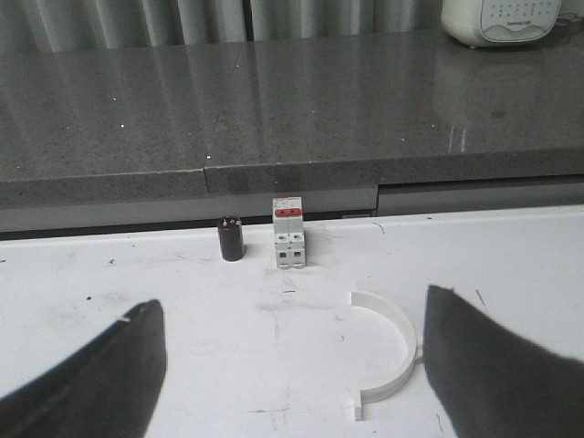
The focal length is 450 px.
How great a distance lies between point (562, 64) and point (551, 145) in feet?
1.144

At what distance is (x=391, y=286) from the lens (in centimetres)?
51.3

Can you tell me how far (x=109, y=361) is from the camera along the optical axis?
0.085m

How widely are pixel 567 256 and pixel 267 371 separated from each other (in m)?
0.379

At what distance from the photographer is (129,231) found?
2.066 feet

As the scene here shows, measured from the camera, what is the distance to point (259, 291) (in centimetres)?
51.7

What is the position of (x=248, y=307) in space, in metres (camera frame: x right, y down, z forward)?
(-0.045, 0.109, 0.498)

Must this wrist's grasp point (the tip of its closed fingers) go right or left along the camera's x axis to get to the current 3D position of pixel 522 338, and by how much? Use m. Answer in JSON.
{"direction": "right", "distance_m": 0.042}

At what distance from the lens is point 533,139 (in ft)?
1.899

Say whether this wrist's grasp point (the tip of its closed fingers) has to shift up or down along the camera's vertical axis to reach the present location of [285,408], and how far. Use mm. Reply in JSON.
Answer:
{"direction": "down", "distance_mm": 143}

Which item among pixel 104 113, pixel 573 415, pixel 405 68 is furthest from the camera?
pixel 405 68

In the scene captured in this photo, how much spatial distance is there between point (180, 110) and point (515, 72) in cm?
57.9

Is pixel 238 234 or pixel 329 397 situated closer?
pixel 329 397

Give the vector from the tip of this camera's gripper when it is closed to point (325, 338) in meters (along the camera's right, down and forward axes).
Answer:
(0.034, 0.100, 0.340)

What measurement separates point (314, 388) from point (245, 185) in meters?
0.271

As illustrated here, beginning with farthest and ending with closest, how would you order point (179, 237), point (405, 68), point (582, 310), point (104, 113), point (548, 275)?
1. point (405, 68)
2. point (104, 113)
3. point (179, 237)
4. point (548, 275)
5. point (582, 310)

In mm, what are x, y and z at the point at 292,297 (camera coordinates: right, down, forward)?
(4, 100, 508)

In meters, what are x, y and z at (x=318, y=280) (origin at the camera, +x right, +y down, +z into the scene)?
(0.035, 0.084, 0.526)

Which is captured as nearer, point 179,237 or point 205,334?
point 205,334

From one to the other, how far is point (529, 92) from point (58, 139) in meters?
0.721

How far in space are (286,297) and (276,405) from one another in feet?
0.427

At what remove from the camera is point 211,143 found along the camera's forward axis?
2.059 feet

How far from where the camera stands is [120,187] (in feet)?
1.895

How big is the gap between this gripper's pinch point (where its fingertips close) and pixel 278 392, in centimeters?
32.3

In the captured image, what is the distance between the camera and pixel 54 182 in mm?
572

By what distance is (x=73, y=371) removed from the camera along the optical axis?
3.17 inches

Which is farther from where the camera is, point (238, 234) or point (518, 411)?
point (238, 234)
